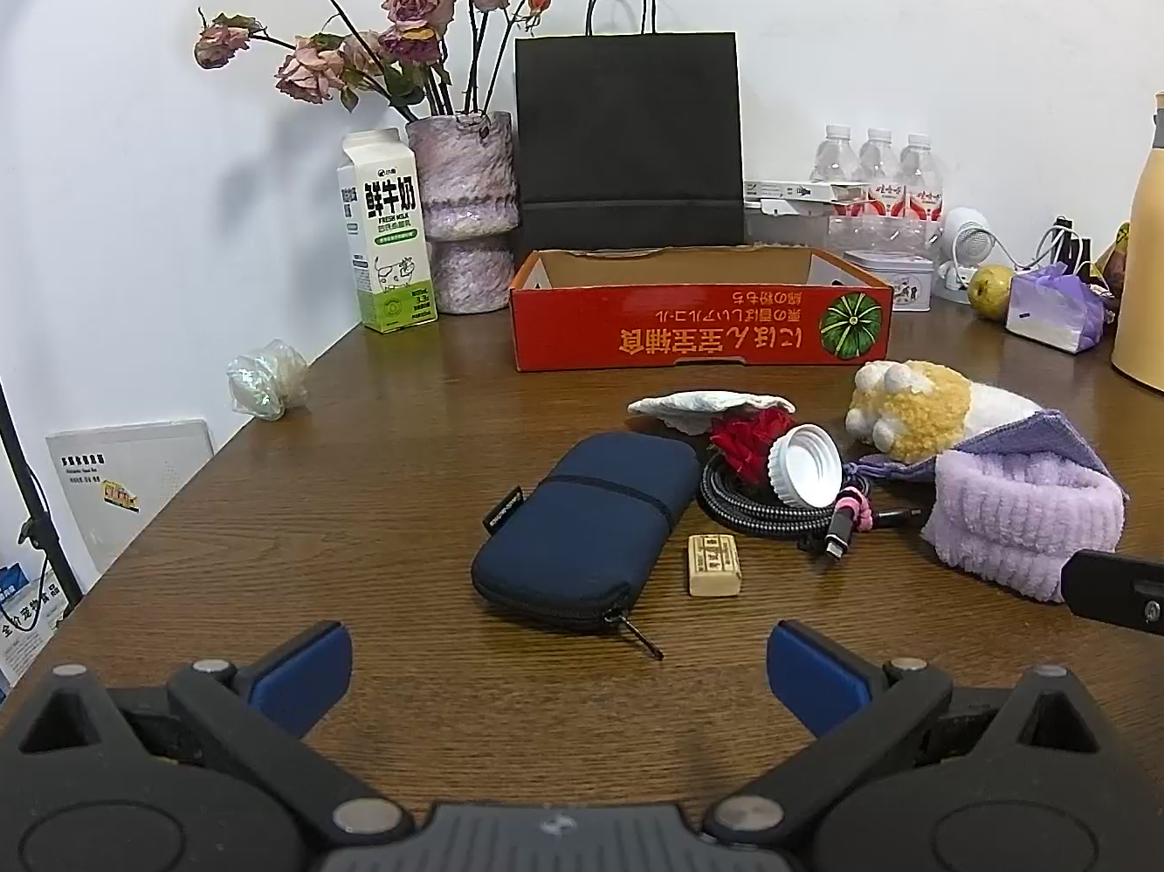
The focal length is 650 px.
> If a vertical crop line were drawn between the white cap seen at (806, 465) and the navy zip pouch, which side, right or left, should you keep to retain the white cap seen at (806, 465)?
right
> To pass between the white cap seen at (806, 465) and the navy zip pouch without going around either, which side of the navy zip pouch should the fingers skim past, left or right?
right
